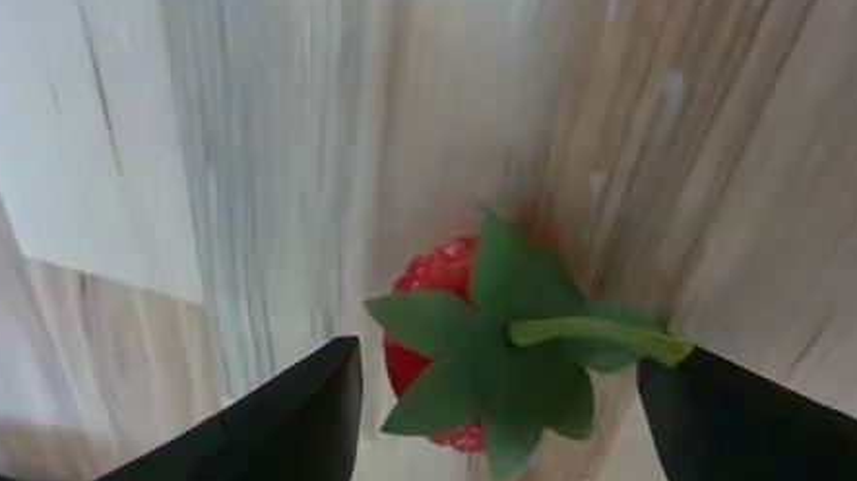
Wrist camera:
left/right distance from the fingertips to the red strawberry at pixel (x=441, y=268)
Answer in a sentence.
Relative to the jaws, the side-to-side position of the red strawberry at pixel (x=441, y=268) is 10 mm left.

